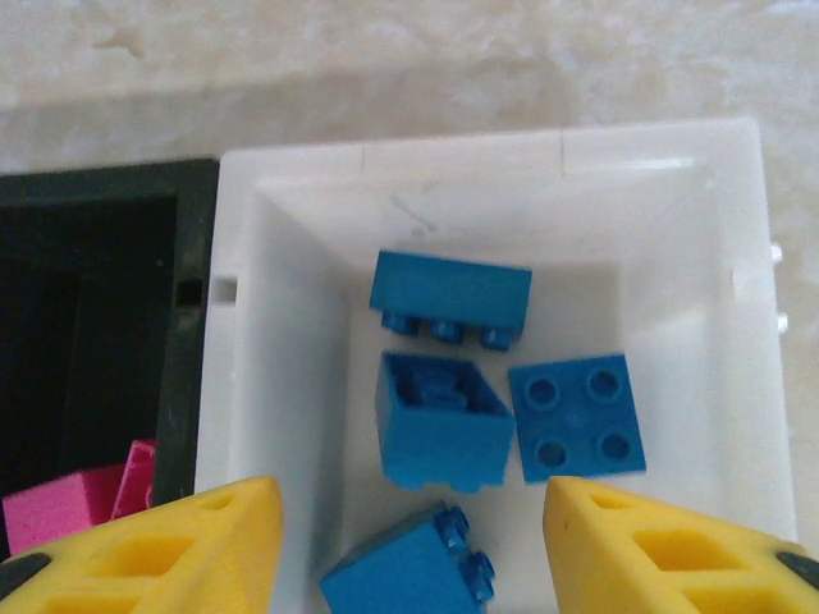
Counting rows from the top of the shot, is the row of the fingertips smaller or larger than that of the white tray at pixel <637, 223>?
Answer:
The row number is larger for the fingertips.
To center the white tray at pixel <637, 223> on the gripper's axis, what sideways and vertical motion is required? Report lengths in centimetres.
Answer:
To line the gripper up with the white tray at pixel <637, 223> in its own frame, it should move 5.7 cm right and 3.7 cm up.
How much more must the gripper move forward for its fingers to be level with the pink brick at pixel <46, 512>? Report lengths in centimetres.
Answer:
To be level with the pink brick at pixel <46, 512>, the gripper must still advance 5.3 cm.
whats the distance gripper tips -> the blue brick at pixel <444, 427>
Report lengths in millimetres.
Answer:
The straight-line distance between the gripper tips and the blue brick at pixel <444, 427> is 33 mm.
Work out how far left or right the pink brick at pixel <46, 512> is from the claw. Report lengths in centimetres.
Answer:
The lateral move that lines the hand up with the pink brick at pixel <46, 512> is 12.2 cm left.
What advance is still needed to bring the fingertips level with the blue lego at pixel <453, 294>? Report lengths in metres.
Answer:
Only counting the approach direction, the blue lego at pixel <453, 294> is forward of the fingertip plane by 0.070 m.
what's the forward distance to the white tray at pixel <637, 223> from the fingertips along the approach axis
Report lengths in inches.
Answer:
Depth-wise, along the approach, the white tray at pixel <637, 223> lies in front of the fingers by 2.2 in.
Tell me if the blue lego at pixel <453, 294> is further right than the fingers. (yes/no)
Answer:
Yes
